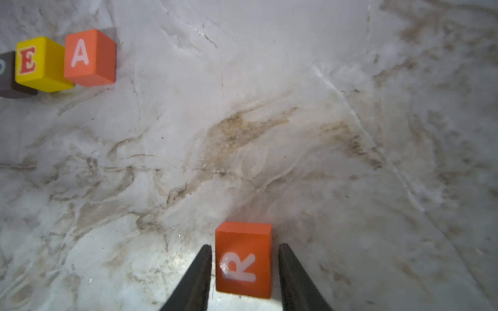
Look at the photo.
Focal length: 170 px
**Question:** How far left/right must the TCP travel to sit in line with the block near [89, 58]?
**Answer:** 0.108 meters left

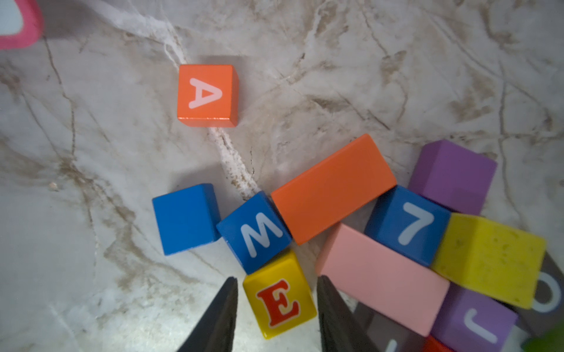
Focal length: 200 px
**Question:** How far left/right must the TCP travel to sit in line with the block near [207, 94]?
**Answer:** 0.039 meters left

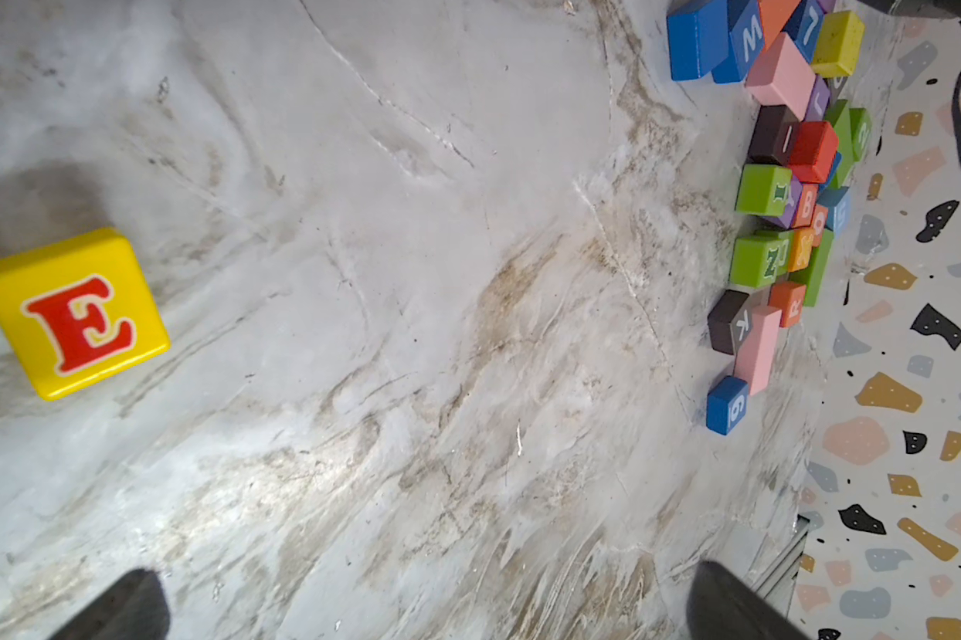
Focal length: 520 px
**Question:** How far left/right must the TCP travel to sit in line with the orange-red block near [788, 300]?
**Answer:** 0.272 meters right

